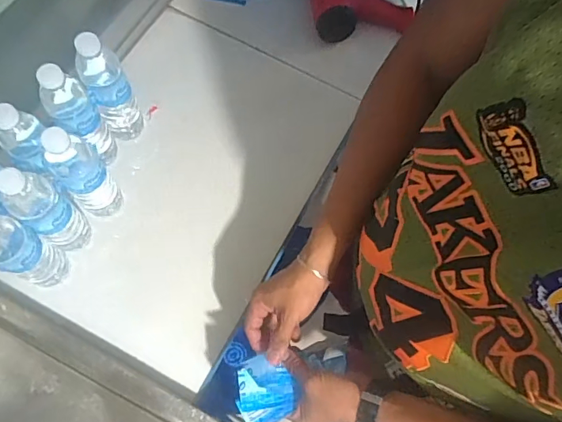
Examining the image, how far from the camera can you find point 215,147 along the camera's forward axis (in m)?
0.83

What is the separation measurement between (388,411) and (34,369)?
18.53 inches

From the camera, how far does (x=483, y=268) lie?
32.5cm

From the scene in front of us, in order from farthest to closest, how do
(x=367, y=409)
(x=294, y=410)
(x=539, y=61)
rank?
(x=294, y=410) > (x=367, y=409) > (x=539, y=61)

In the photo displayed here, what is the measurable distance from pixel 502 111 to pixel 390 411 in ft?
1.15

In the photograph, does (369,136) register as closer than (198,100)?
Yes

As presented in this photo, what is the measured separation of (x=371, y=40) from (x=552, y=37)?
67.0 cm

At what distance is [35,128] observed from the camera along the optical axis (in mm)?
602

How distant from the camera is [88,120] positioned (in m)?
0.67

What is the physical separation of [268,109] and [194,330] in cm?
42.0

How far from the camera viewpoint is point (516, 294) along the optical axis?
11.68 inches

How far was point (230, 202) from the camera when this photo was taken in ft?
2.64

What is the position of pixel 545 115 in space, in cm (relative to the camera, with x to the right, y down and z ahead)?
(14.8, -5.3, 26.3)

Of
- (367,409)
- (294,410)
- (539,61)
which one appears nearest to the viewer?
(539,61)

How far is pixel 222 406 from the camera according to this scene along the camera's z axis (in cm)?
63.5

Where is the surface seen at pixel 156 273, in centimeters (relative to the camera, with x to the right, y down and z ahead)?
(-20.9, 10.5, 75.8)

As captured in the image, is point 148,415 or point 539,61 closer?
point 539,61

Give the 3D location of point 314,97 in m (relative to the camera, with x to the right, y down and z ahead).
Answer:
(0.061, -0.209, 0.865)

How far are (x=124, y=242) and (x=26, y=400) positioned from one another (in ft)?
0.87

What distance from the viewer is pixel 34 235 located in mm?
602

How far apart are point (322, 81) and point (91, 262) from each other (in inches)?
20.39

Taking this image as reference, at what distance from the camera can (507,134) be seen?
0.28 meters

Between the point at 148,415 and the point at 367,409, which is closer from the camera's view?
the point at 367,409
